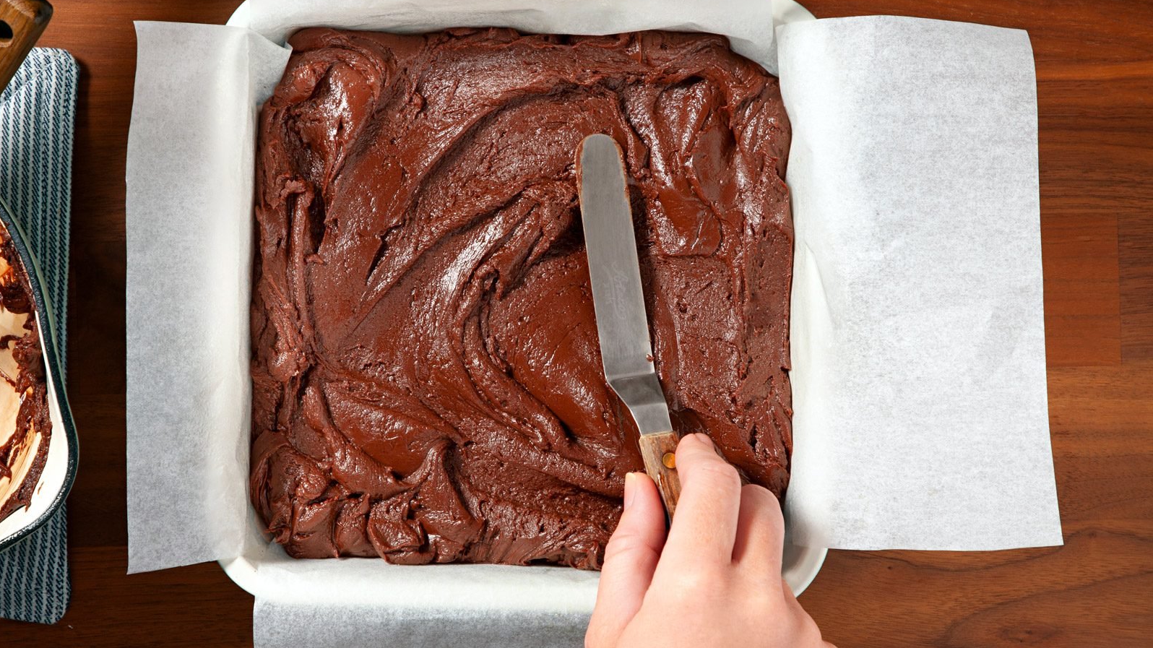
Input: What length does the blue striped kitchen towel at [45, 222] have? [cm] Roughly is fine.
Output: 22 centimetres
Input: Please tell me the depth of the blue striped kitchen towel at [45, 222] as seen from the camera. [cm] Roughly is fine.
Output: 39 centimetres
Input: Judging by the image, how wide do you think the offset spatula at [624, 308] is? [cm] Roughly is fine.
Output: 2 centimetres
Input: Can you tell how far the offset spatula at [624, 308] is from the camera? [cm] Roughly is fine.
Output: 37 centimetres
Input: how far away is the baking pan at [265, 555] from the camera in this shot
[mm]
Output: 380 millimetres
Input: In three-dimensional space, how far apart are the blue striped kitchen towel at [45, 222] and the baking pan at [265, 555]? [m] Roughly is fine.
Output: 0.15 metres
